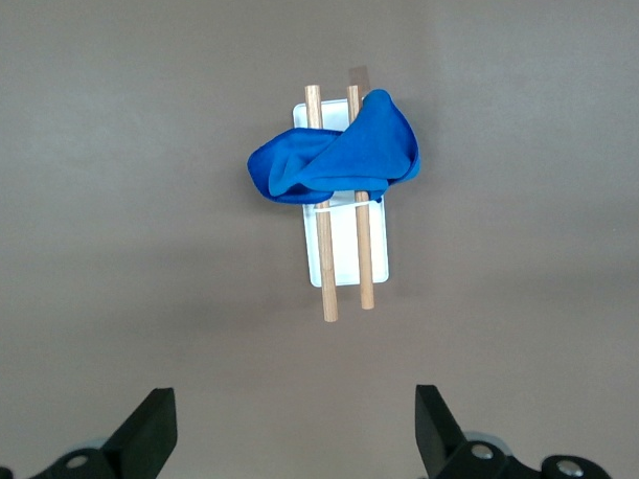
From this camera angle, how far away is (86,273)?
22.70 inches

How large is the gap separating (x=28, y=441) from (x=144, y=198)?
436 millimetres

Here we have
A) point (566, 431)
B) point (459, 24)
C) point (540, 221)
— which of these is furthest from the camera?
point (566, 431)

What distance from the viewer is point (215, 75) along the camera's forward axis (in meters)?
0.519

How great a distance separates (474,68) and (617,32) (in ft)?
0.561

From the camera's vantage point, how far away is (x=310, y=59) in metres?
0.509

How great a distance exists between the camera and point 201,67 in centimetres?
51.8

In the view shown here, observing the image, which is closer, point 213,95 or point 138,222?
point 213,95

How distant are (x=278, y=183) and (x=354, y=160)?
0.074 m

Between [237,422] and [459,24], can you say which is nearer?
[459,24]

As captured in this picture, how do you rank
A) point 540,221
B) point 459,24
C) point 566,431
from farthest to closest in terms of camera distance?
point 566,431 → point 540,221 → point 459,24

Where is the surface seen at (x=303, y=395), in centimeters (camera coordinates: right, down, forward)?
(-2.3, 22.8, 59.0)

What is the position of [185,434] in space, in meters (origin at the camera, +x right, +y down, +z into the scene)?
(-0.203, 0.296, 0.613)

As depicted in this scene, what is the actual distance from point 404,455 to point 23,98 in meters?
0.730

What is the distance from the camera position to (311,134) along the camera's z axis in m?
0.386

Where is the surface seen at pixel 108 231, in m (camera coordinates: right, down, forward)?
(-0.294, -0.011, 0.564)

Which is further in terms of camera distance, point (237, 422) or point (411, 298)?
point (237, 422)

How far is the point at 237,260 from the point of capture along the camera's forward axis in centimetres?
56.0

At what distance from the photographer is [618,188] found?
20.17 inches

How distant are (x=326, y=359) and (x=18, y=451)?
51.1 cm

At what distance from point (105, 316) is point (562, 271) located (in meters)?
0.641

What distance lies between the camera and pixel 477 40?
0.493 m

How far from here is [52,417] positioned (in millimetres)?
620
